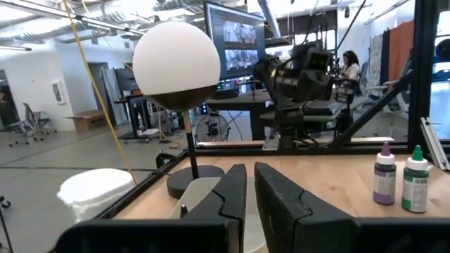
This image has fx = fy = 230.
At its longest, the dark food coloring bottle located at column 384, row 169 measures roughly 12 centimeters.
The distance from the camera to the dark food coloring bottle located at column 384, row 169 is 42 centimeters.
